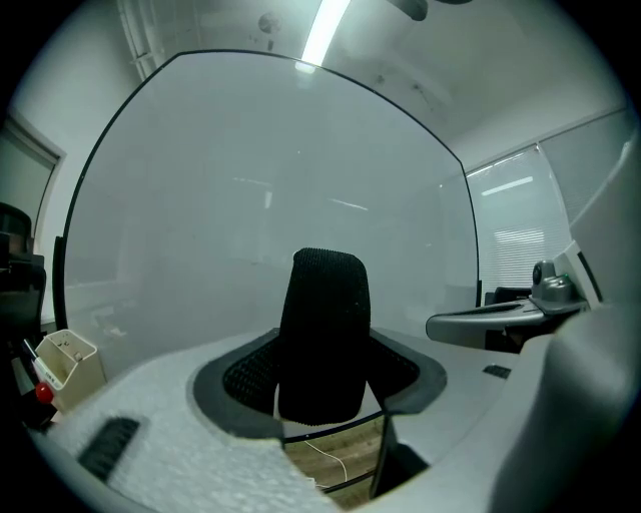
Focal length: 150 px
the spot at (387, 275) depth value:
246 mm
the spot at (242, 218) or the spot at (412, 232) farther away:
The spot at (412, 232)
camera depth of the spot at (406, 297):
260 mm
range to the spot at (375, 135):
275 mm
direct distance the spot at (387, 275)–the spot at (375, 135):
303 mm
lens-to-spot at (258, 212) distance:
184 mm
